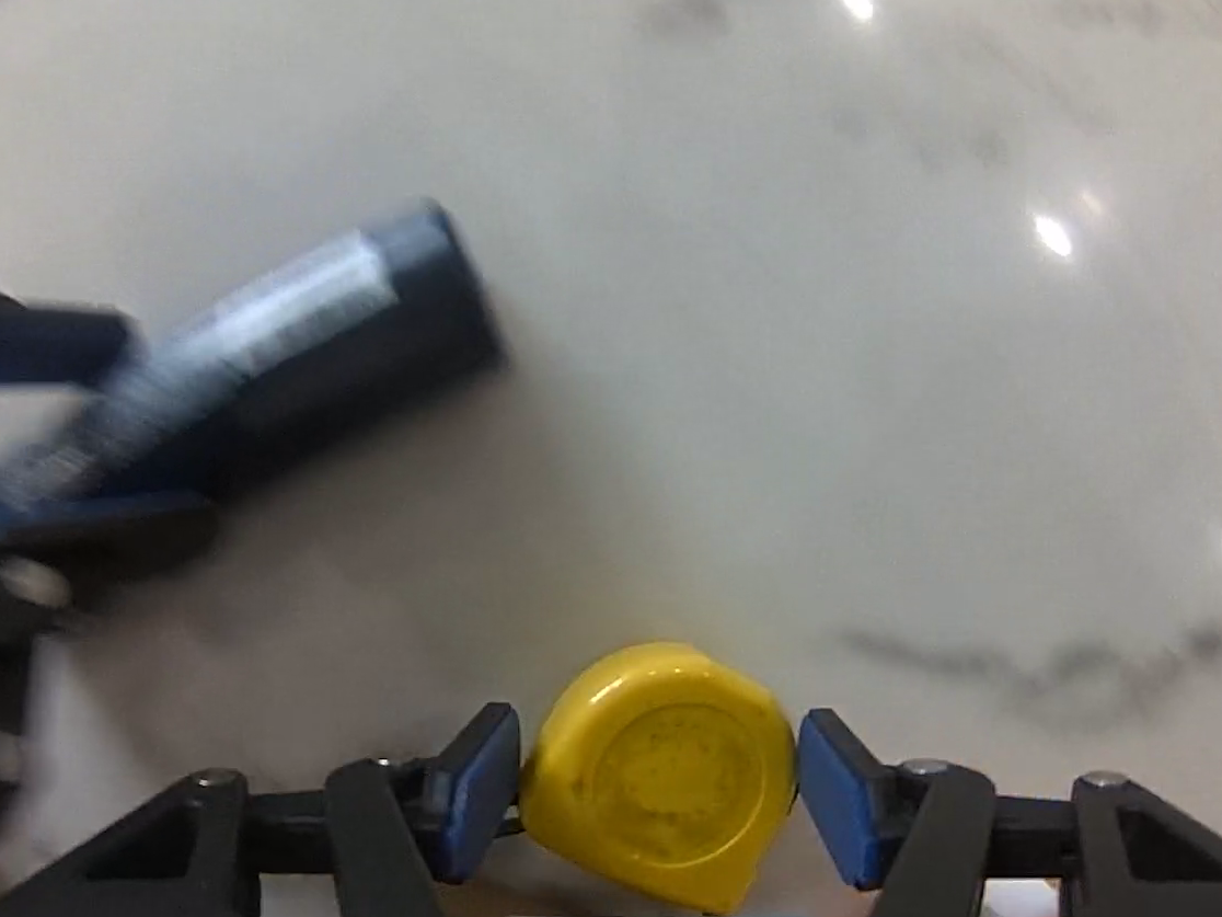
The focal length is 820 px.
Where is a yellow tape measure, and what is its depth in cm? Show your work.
Position in the image: (664, 786)
Edges: (549, 712), (777, 833)
Span in the image = √((777 - 549)² + (833 - 712)²) = 258 px
Actual span ≈ 4.4 cm
Depth = focal length × actual span / span in the image = 820 × 4.4 / 258 = 14.0 cm
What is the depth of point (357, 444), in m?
0.160
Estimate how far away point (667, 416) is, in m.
0.155
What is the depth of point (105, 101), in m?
0.161
